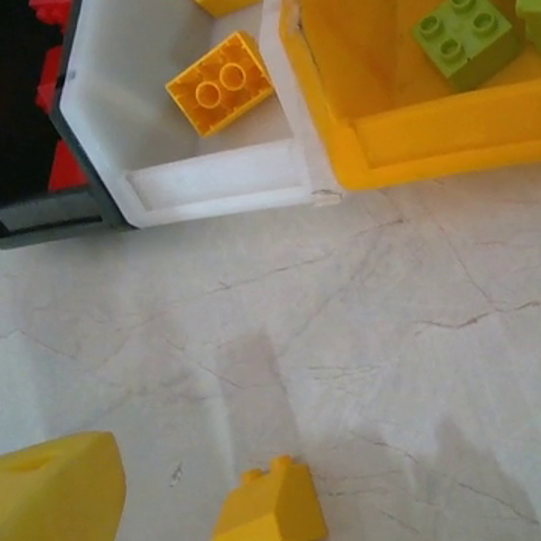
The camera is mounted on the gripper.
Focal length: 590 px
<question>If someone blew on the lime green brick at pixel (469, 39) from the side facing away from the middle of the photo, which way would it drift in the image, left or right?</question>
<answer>left</answer>
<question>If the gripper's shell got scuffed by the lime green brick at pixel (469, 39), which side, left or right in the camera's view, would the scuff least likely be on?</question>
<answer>left</answer>
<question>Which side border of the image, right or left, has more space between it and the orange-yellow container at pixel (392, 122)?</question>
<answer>left</answer>
